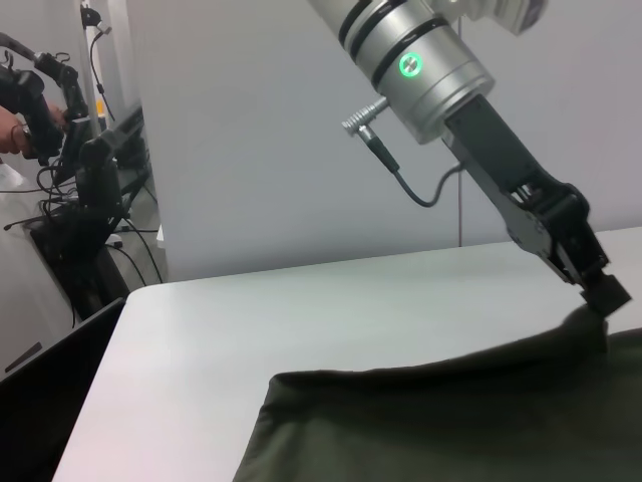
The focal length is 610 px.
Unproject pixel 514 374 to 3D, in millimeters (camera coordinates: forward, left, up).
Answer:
(479, -147, -102)

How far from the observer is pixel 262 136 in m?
0.77

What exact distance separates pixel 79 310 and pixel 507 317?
4.227 feet

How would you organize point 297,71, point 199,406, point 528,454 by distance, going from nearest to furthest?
1. point 528,454
2. point 199,406
3. point 297,71

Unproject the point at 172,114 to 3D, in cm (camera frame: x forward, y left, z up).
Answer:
(74.6, 18.9, 15.7)

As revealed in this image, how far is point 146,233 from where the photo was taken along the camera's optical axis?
1.79 meters

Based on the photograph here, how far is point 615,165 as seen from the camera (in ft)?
2.78

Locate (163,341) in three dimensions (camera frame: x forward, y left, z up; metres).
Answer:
(0.599, 0.160, -0.097)

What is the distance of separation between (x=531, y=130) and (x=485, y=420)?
503mm

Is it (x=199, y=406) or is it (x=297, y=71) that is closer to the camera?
(x=199, y=406)

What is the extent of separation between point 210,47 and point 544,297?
18.65 inches

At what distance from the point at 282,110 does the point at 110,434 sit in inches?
17.66

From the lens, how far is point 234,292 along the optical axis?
714 millimetres

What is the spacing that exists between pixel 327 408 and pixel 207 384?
118mm

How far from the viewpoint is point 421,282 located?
2.316 ft

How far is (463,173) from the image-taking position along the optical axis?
822 millimetres

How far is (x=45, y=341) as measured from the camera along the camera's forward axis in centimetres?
158.8

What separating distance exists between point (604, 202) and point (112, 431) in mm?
709

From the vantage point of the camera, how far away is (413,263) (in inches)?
30.36

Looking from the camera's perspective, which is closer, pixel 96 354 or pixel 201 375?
pixel 201 375

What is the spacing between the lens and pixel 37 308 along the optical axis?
1561 millimetres

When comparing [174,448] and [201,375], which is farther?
[201,375]

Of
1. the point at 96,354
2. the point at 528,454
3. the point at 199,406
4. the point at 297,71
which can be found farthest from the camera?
the point at 297,71
